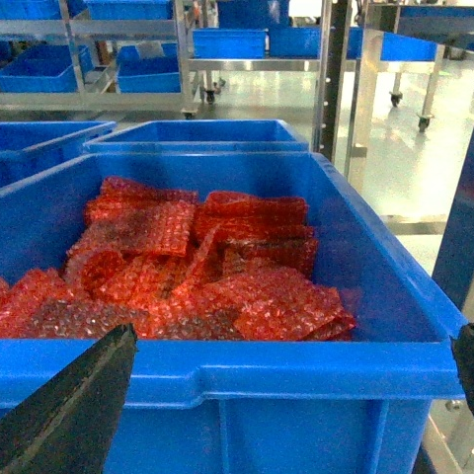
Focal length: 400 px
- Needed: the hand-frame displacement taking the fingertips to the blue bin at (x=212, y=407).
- 2.7 cm to the left, 6.9 cm down and 3.1 cm forward.
